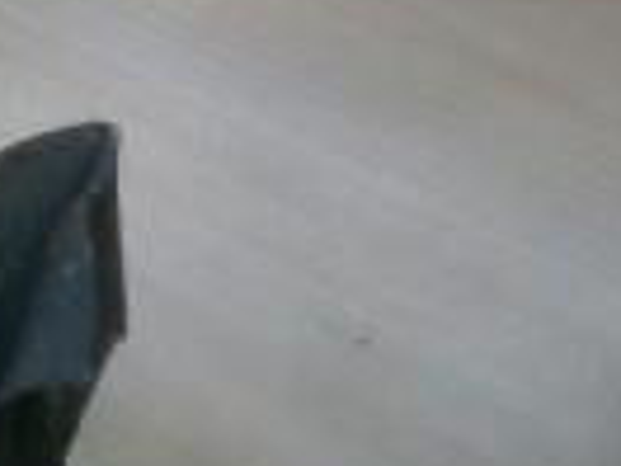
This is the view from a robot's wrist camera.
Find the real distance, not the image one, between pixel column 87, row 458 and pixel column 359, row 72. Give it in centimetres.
approx. 6.4 cm
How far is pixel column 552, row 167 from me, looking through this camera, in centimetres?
approx. 14.0 cm
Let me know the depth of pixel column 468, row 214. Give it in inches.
approx. 5.4 in
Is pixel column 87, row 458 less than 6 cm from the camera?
nope
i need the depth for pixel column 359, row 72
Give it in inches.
approx. 5.8 in
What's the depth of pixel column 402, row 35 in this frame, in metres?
approx. 0.149 m
